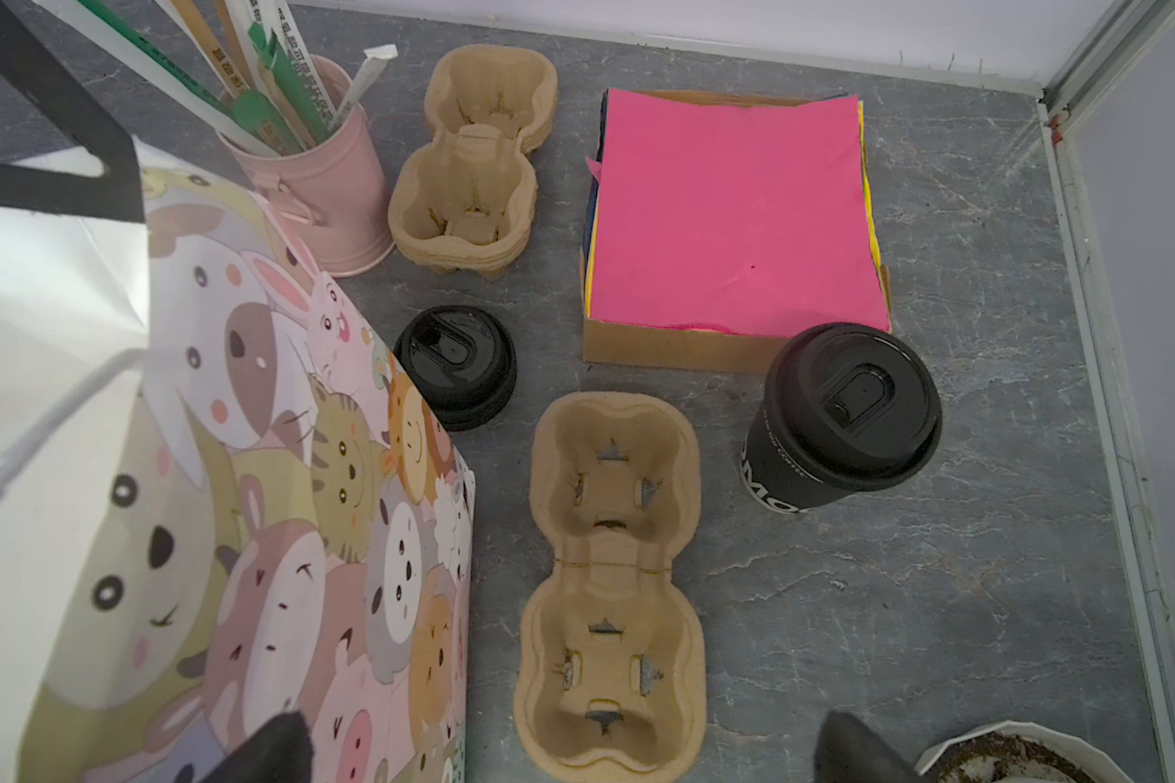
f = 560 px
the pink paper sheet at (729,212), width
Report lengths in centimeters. 19.9 centimeters
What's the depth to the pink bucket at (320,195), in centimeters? 39.2 centimeters
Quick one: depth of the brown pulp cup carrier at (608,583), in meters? 0.334 meters
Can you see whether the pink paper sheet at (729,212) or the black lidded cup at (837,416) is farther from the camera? the pink paper sheet
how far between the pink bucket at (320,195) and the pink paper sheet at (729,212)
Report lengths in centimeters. 29.7 centimeters
